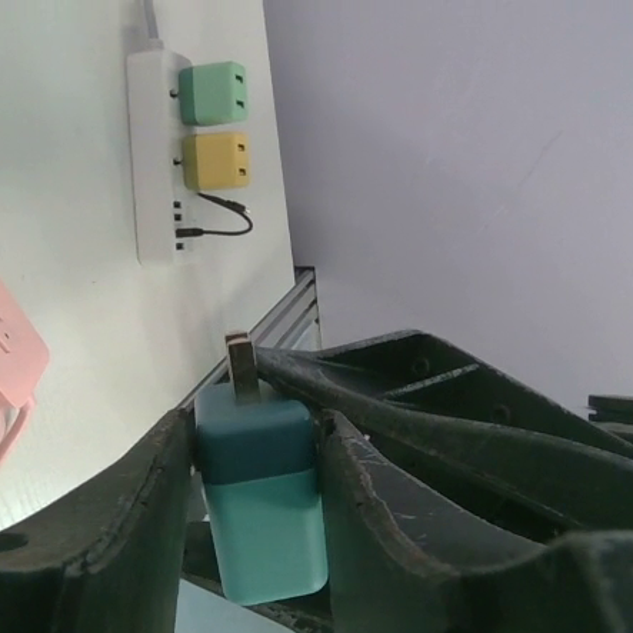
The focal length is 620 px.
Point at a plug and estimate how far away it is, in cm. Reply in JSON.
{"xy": [213, 89], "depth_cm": 45.2}
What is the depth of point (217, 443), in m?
0.14
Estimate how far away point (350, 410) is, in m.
0.15
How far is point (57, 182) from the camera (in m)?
0.39
